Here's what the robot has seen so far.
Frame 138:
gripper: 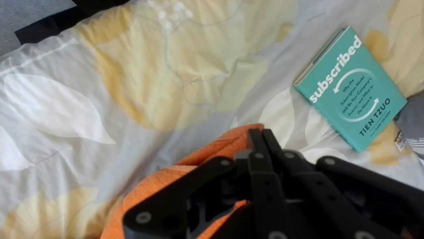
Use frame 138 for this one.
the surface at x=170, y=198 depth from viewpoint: 0.094 metres
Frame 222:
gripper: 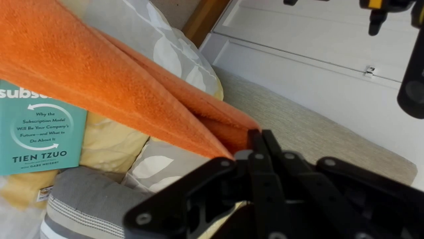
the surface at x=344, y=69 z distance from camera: 1.077 metres
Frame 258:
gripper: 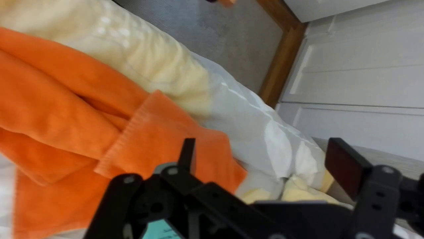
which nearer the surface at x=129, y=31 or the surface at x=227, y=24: the surface at x=129, y=31
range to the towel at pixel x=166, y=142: 0.403 metres
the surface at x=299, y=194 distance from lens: 0.645 metres
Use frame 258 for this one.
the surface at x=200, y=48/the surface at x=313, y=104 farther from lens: the surface at x=313, y=104
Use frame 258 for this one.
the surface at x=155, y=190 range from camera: 0.111 metres
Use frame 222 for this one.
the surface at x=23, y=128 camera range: 0.511 metres
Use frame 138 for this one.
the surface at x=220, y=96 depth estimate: 0.484 metres
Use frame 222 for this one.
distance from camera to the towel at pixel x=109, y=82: 0.167 metres
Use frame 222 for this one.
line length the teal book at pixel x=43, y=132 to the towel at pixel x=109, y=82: 0.486 metres
